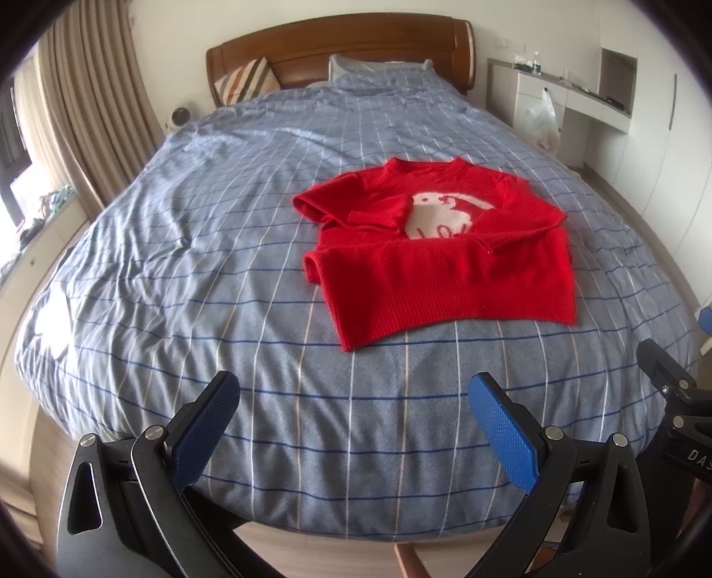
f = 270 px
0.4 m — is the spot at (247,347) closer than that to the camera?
Yes.
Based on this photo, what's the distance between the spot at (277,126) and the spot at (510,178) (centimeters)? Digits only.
81.9
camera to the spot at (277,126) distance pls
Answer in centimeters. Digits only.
85.2
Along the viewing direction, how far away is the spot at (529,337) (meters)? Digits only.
0.241
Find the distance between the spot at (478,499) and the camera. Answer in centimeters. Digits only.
18.9
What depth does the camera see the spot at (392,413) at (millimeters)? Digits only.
222
